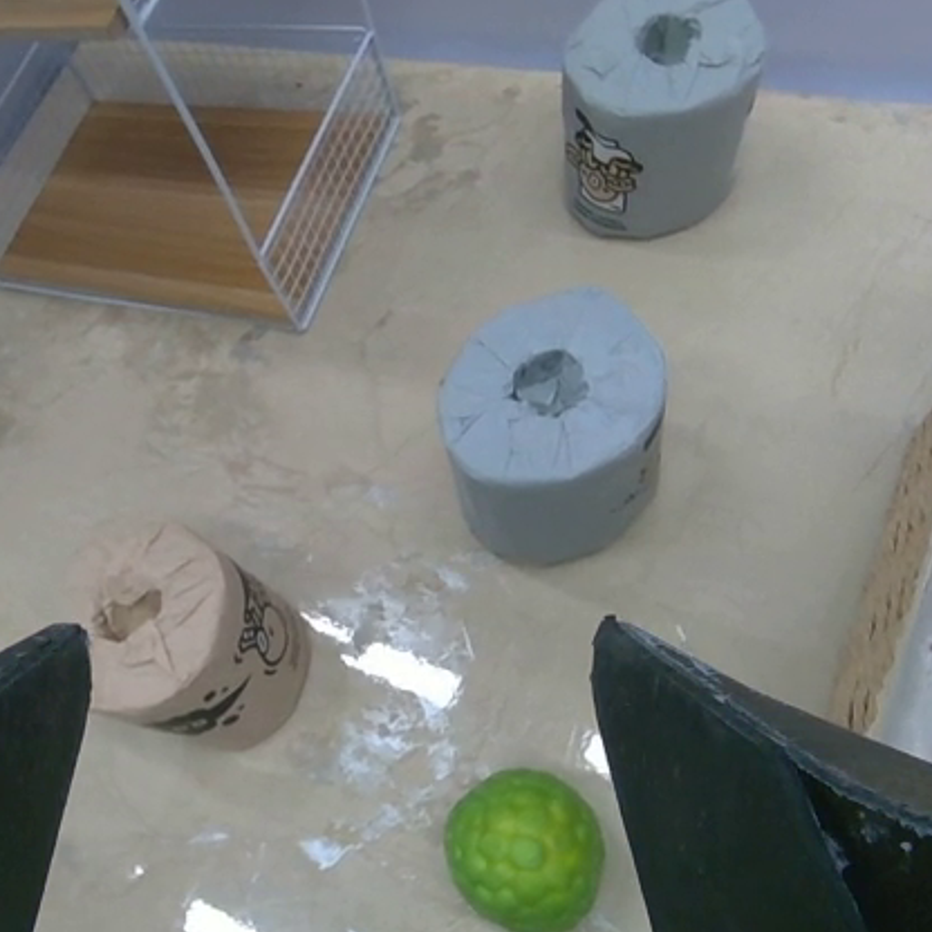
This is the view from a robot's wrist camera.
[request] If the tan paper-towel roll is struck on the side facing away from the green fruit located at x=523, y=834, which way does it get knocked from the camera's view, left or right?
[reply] Right
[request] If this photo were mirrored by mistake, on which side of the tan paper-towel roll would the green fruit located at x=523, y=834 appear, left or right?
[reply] Left
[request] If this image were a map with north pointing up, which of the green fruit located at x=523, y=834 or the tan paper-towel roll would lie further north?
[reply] The tan paper-towel roll
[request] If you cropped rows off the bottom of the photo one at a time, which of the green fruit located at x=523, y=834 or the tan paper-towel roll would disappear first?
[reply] The green fruit
